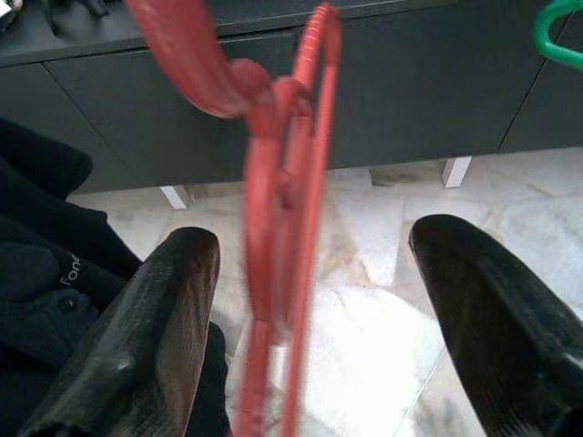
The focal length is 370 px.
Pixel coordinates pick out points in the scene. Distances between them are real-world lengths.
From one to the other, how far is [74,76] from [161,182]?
0.27 meters

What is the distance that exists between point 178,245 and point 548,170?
3.686 feet

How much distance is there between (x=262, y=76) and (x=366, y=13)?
1.557ft

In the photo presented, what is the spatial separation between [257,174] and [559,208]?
1055mm

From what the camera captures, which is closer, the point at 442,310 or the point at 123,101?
the point at 442,310

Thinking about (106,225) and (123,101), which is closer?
(106,225)

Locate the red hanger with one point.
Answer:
[281,218]

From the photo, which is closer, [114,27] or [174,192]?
[114,27]

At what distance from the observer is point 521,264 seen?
70mm

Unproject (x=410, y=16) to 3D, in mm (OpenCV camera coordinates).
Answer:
(148, -256, 472)

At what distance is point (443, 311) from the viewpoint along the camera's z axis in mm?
84

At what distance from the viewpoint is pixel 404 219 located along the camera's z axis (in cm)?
92.4

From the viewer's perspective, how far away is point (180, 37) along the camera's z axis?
0.197ft

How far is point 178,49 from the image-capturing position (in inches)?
2.41

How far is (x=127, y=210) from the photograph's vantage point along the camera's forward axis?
101.3 centimetres

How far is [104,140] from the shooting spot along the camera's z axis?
673 mm

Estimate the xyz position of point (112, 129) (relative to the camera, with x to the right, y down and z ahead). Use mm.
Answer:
(-325, -152, 649)

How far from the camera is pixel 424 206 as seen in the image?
93.9cm
